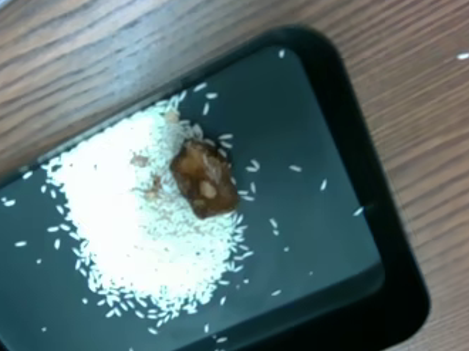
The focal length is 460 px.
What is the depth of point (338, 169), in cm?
26.5
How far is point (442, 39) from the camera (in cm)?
24.0
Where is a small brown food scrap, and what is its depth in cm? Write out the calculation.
Location: (201, 168)
Endpoints: (193, 140), (213, 214)
Span in pixels = sqrt((213 - 193)**2 + (214 - 140)**2) = 77 px
Physical span ~ 4.1 cm
Distance = focal length * physical span / span in pixels = 460 * 4.1 / 77 = 24.5 cm
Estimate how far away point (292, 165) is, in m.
0.264
